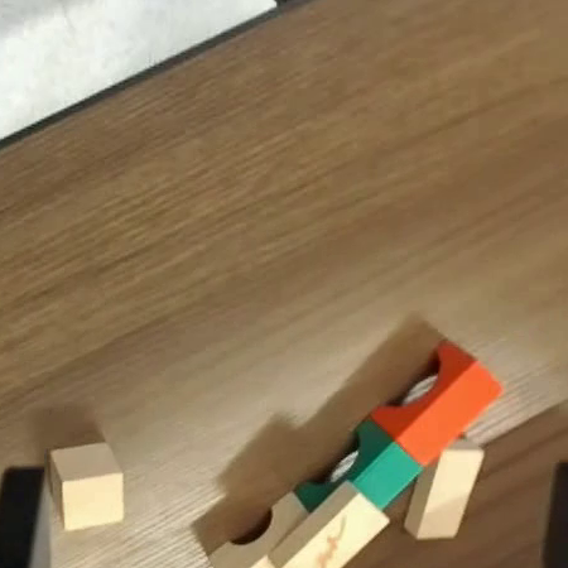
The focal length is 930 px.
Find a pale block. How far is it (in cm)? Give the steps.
Position in the image: (343, 521)
Edges: (307, 516), (348, 560)
Apparent size = sqrt((348 - 307)**2 + (560 - 516)**2) = 60 px
True size ~ 3.5 cm
Distance from the camera = focal length * true size / apparent size = 930 * 3.5 / 60 = 54.2 cm
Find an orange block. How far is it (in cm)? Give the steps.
Position in the image: (423, 424)
Edges: (398, 442), (477, 361)
Apparent size = sqrt((477 - 398)**2 + (442 - 361)**2) = 113 px
True size ~ 6.1 cm
Distance from the camera = focal length * true size / apparent size = 930 * 6.1 / 113 = 50.2 cm
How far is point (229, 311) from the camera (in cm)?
46.1
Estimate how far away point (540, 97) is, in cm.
46.0
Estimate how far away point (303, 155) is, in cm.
43.7
